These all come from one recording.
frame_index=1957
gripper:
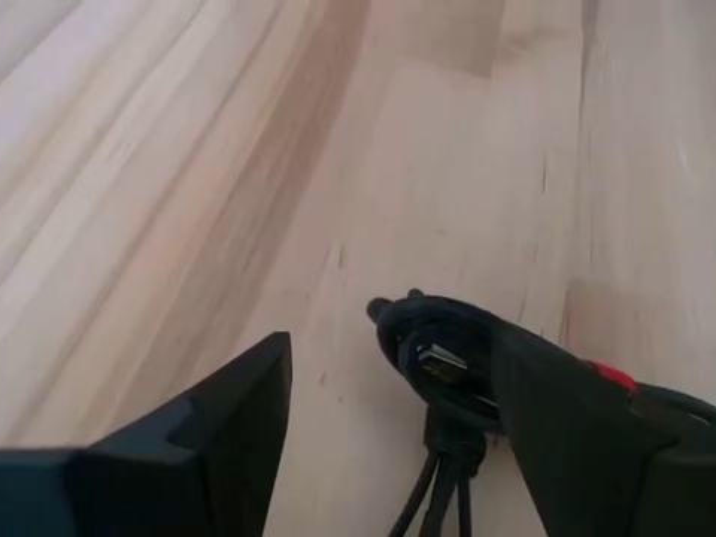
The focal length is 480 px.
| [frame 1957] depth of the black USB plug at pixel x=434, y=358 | 0.13 meters |
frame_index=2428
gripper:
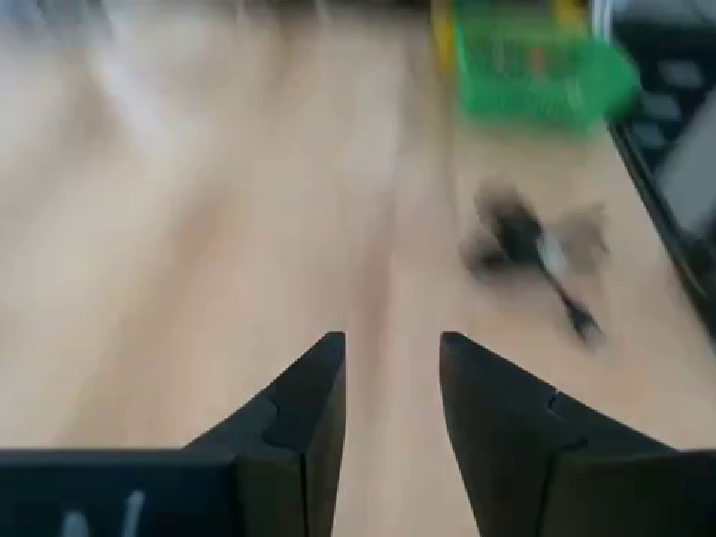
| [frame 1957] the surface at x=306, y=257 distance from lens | 0.18 meters |
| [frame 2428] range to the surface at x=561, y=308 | 0.32 meters |
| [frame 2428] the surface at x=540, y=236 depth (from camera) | 0.34 meters |
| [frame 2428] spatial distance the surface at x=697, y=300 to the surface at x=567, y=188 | 0.14 meters |
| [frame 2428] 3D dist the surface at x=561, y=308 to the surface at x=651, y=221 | 0.14 meters |
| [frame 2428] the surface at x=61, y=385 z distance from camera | 0.25 meters |
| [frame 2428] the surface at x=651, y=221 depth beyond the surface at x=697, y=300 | 0.08 meters |
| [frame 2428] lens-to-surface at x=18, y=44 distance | 0.52 meters |
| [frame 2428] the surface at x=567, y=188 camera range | 0.42 meters |
